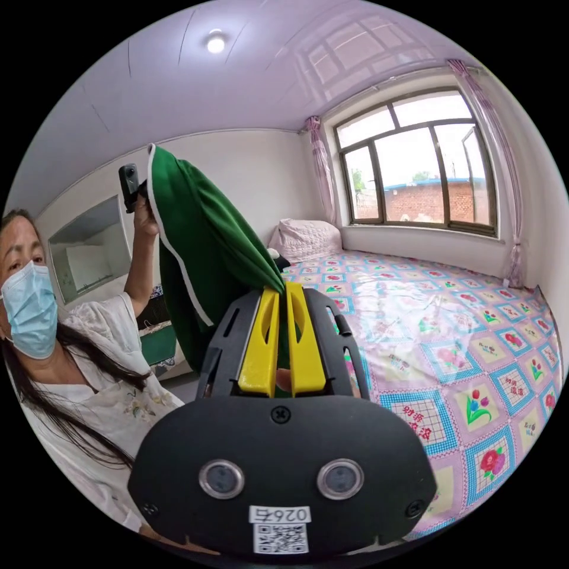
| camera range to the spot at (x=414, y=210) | 1563 millimeters |
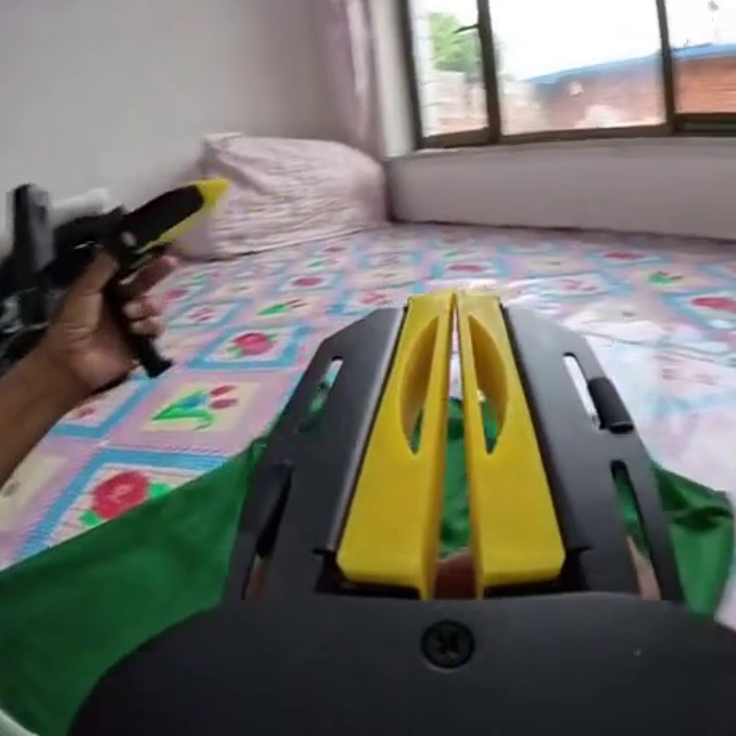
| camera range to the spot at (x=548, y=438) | 75 millimeters |
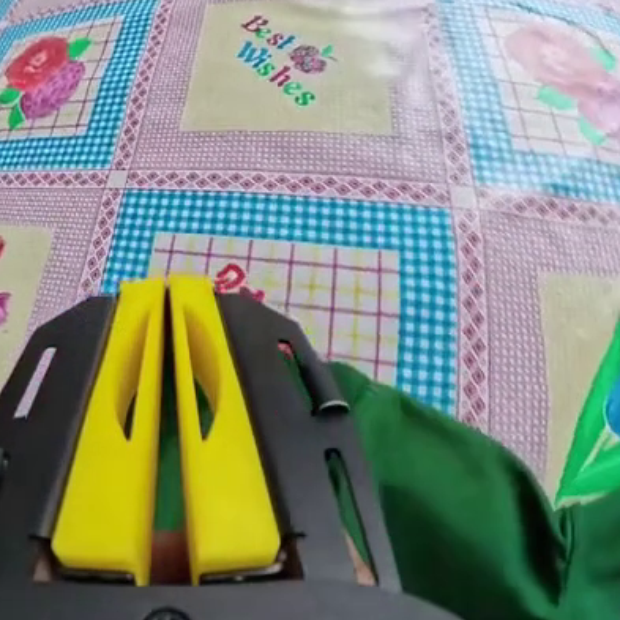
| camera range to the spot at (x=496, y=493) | 218 millimeters |
